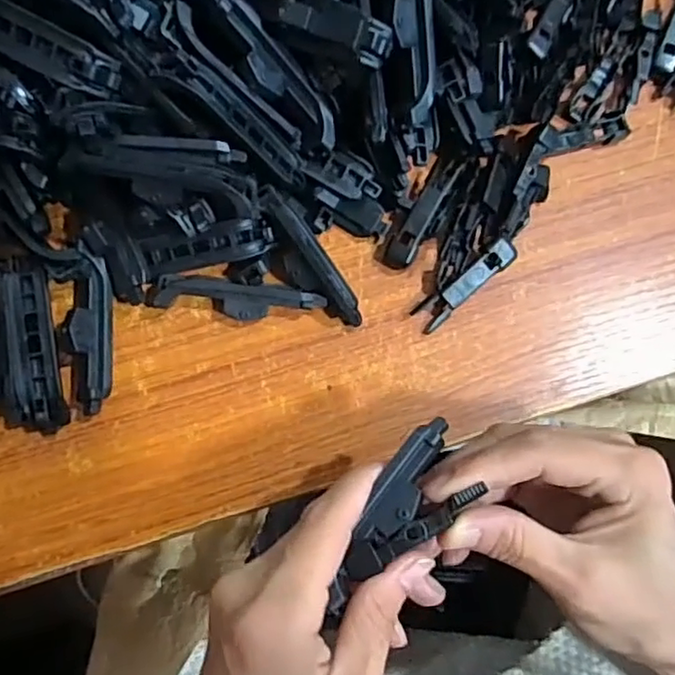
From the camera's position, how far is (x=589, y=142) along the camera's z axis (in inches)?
12.40

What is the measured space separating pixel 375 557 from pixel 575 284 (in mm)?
166

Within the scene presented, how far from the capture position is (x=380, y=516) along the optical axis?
221 millimetres

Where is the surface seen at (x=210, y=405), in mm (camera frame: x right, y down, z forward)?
(-56, 30, 282)

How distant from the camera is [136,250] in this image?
0.28 metres

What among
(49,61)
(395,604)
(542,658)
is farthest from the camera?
(542,658)

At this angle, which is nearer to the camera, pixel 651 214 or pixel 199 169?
pixel 199 169

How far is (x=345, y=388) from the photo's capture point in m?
0.29

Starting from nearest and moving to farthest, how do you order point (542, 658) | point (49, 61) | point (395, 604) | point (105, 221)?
point (395, 604) → point (49, 61) → point (105, 221) → point (542, 658)

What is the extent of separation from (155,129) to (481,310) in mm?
166

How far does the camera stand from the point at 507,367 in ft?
0.95

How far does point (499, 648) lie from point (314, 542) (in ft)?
0.74

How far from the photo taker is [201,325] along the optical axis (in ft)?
0.95

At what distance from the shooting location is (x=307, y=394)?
0.28 m

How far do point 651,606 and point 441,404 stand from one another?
110 mm

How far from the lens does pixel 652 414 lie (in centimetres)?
32.5

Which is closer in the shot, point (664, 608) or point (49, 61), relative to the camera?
point (664, 608)

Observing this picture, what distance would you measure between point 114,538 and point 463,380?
0.17 m

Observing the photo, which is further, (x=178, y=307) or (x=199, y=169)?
(x=178, y=307)

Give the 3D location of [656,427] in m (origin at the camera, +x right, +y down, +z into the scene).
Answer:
(0.161, 0.045, 0.320)

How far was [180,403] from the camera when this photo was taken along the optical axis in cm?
28.1

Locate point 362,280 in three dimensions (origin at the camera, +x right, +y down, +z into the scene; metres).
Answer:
(0.012, -0.027, 0.297)
